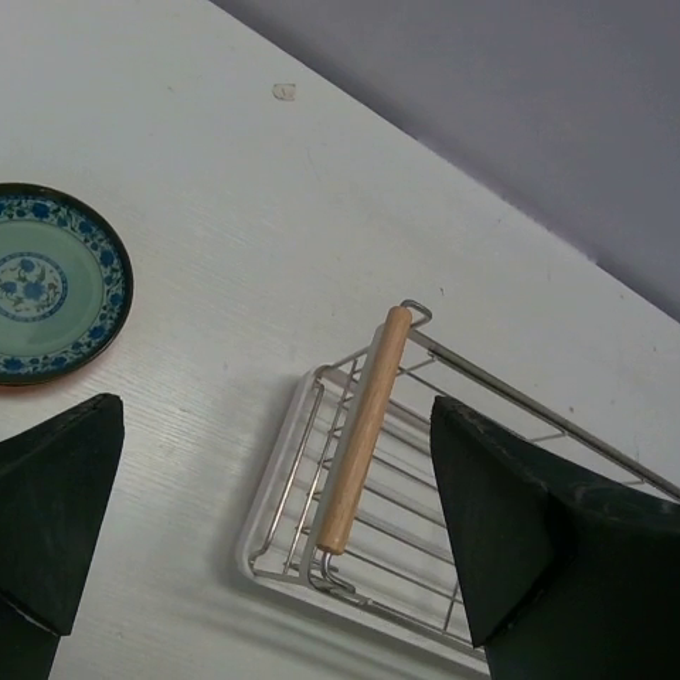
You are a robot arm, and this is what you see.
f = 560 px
- In this wrist-cam shot, is the blue-patterned plate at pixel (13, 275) on the left or the right side of the fingers?
- left
- Robot, how far forward along the approach axis is the blue-patterned plate from your fingertips?
- 0.210 m
